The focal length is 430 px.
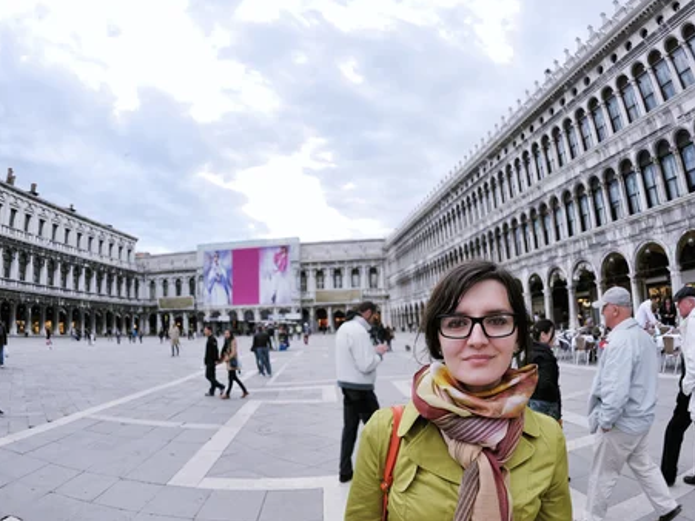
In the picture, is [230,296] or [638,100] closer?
[638,100]

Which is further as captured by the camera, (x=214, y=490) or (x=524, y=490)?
(x=214, y=490)

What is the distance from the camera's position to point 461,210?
37.1 metres

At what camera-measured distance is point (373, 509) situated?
1.22 metres

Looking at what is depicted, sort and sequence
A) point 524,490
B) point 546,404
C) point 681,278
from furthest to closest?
point 681,278 > point 546,404 > point 524,490

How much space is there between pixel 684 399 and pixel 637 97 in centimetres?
2143

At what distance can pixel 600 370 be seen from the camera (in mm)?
2952

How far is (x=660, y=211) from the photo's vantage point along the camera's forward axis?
60.2 ft

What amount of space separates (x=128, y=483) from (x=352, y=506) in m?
3.85

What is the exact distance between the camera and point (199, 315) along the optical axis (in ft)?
246

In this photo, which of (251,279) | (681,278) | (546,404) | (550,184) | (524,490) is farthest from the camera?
(251,279)

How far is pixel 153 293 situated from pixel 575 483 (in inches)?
3221

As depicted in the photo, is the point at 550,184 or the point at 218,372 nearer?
the point at 218,372

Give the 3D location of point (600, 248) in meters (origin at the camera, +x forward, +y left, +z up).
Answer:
(21.58, -13.34, 0.60)

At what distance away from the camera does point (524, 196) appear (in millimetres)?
27248

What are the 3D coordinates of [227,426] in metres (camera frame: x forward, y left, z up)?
(6.47, 1.76, -2.47)

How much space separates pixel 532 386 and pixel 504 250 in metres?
30.9

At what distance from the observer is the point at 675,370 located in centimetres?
918

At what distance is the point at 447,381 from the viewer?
1286 millimetres

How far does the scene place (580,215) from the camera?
2308 cm

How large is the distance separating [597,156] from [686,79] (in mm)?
4887

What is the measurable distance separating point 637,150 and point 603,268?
19.9ft

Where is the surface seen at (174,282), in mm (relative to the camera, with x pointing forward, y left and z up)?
(76831, 29393, -3992)
